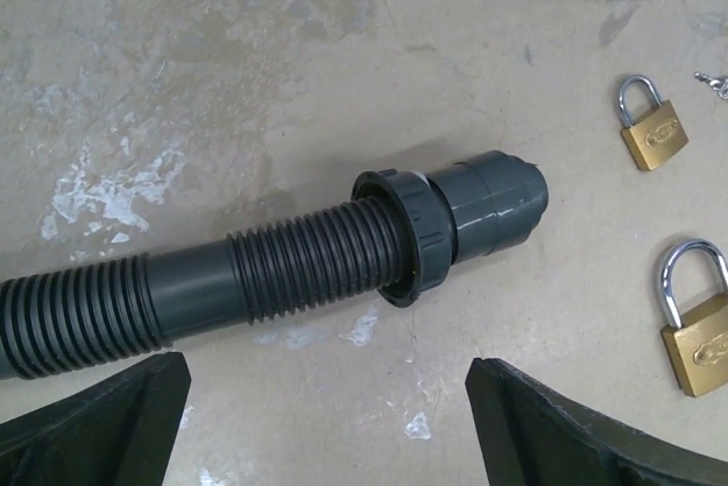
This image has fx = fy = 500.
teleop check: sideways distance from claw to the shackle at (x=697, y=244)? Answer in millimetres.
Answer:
243mm to the right, approximately.
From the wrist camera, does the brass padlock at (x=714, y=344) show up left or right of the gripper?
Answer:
Right, judging by the image.
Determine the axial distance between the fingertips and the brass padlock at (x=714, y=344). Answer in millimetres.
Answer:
111mm.
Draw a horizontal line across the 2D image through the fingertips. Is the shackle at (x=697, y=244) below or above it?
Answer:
The shackle at (x=697, y=244) appears above the fingertips in the 2D image.
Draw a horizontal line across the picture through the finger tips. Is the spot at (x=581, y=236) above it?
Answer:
Yes.
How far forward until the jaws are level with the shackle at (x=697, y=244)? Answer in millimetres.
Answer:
Approx. 166mm.
